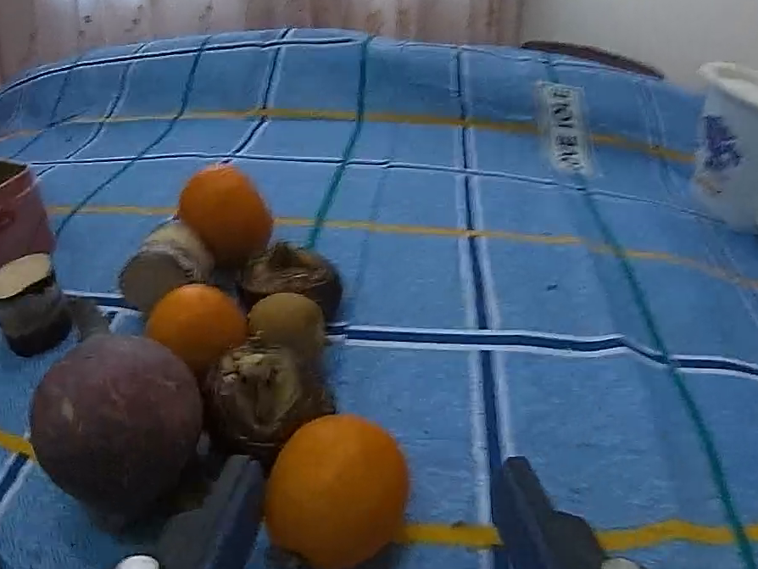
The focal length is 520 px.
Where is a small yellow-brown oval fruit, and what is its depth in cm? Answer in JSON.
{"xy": [291, 320], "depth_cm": 16.5}
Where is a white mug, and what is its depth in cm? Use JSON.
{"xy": [757, 171], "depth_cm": 25.0}
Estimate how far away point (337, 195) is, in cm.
27.8
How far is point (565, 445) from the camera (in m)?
0.146
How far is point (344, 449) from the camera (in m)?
0.117
